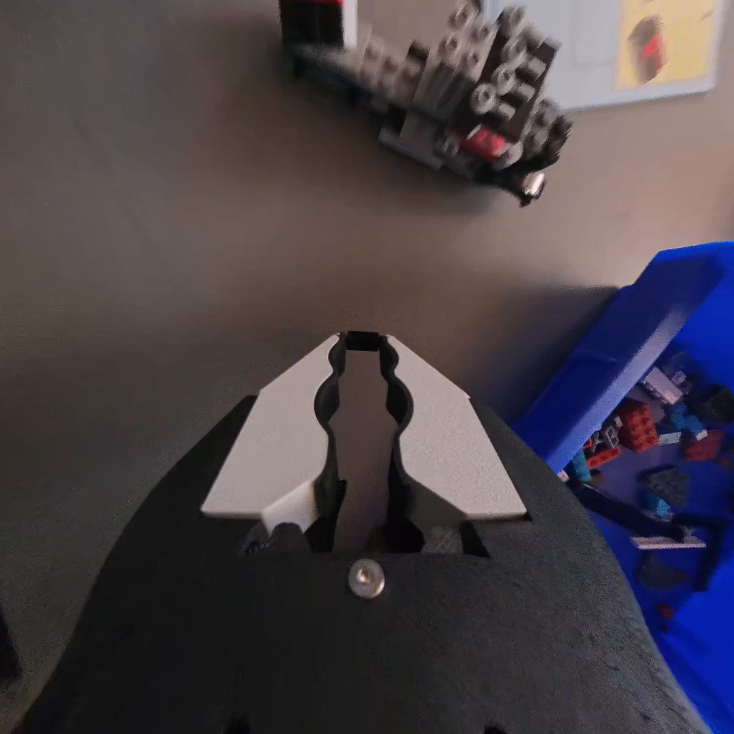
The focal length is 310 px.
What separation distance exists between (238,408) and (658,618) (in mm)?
403

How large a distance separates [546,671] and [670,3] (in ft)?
0.89

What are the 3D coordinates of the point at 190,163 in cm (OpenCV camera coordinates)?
(-7.9, -9.1, 13.8)

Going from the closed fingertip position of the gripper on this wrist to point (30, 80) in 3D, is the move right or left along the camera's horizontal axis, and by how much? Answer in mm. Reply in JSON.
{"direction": "left", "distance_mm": 133}

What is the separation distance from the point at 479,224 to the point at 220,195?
0.13 m

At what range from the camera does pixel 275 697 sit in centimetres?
3.9

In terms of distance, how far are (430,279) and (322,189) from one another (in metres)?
0.07

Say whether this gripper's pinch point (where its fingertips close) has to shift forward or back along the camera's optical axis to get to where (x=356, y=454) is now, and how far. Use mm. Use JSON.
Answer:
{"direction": "forward", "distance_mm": 37}

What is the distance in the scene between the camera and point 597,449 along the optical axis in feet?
0.69

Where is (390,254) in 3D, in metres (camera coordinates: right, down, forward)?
(0.012, -0.059, 0.161)

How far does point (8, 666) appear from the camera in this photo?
7.59 inches

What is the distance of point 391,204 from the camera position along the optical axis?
155 mm

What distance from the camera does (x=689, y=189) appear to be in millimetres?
175

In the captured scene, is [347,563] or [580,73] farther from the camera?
[580,73]

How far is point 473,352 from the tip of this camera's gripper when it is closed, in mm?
72

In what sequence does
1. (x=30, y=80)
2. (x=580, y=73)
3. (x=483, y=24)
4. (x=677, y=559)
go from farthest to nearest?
(x=677, y=559) → (x=580, y=73) → (x=30, y=80) → (x=483, y=24)

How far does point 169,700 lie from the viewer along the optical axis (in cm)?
3.9

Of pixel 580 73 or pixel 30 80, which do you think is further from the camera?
pixel 580 73

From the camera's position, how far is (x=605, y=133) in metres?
0.16

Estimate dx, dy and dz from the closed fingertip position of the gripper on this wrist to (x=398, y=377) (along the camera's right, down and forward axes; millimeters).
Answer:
(12, 18, -48)

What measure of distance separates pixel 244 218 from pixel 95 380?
0.11 meters

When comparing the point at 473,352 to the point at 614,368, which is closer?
the point at 614,368

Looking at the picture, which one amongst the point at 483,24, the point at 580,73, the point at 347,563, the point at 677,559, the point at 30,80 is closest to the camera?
the point at 347,563

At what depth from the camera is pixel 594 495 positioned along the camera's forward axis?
210mm

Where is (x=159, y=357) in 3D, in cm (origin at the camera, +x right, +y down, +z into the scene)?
(-10.7, -0.5, 15.8)

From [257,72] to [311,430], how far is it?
15.7 cm

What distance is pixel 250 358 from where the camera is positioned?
0.17m
